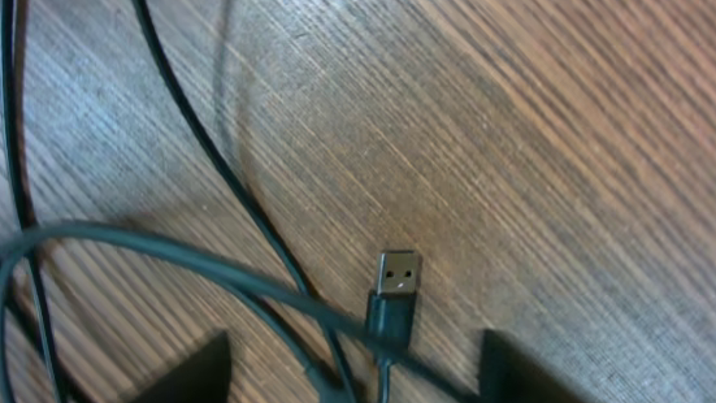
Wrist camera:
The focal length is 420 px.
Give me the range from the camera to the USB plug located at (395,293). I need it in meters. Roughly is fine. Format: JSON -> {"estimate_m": 0.13}
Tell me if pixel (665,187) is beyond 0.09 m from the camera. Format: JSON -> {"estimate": true}
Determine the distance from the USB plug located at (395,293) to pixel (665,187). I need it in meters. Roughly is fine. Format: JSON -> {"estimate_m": 0.08}
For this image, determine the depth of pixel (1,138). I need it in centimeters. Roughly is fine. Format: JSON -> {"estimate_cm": 15}
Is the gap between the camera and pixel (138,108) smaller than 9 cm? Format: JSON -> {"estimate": false}
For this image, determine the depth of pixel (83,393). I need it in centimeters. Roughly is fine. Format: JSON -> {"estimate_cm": 17}
